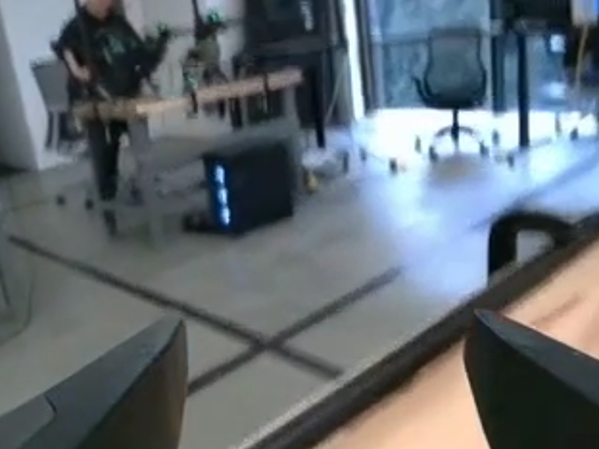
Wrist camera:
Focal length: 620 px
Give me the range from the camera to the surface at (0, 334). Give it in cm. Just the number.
262.2
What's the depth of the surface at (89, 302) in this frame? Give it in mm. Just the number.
2844
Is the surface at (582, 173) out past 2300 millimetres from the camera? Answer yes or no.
Yes
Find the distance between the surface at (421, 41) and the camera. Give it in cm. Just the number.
520.3
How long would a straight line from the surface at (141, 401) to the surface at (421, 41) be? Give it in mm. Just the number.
5445
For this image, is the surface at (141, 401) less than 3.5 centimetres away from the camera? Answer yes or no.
No
